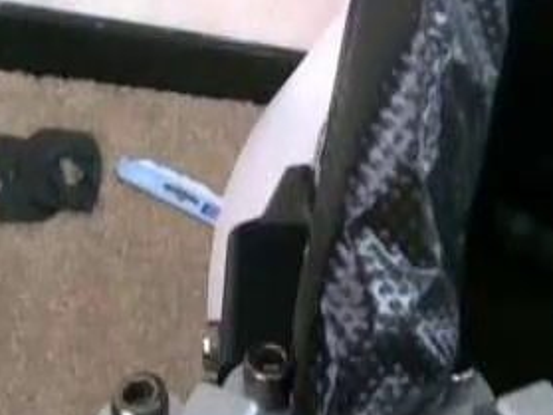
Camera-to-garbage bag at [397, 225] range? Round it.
3 inches

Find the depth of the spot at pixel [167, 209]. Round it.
21 inches

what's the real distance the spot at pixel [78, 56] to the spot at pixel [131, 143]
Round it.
3 inches

